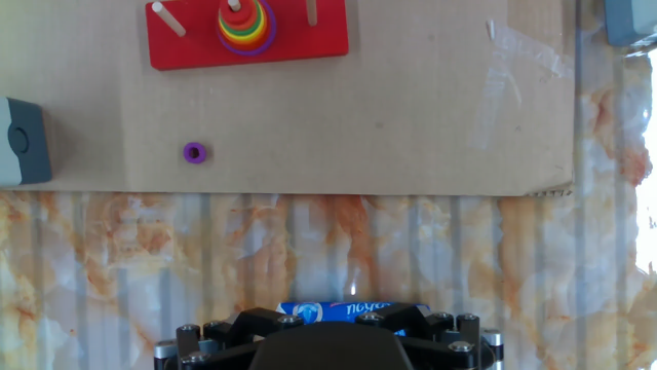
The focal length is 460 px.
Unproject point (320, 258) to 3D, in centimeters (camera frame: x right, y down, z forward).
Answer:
(-1.1, 6.5, 44.8)

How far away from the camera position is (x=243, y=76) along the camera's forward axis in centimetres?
43.7

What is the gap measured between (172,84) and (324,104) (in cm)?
14.4

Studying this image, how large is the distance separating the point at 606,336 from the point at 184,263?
0.42 m

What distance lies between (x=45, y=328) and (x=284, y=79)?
33.1 centimetres

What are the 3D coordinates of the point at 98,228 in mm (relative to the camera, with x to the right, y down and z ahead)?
(-224, 35, 445)

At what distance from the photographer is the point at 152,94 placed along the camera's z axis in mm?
437

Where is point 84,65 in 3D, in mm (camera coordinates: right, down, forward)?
(-232, -118, 435)

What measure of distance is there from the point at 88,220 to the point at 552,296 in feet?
1.48

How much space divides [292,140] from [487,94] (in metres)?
0.19

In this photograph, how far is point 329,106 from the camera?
438 millimetres

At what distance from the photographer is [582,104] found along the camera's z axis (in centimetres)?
44.8

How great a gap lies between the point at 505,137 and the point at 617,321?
21.2 cm

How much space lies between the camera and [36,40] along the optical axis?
0.43 meters

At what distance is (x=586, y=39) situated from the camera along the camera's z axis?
1.464 feet

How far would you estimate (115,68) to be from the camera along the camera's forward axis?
1.429 feet

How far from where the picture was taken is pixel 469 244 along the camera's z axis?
449 mm

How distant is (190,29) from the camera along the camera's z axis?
424mm
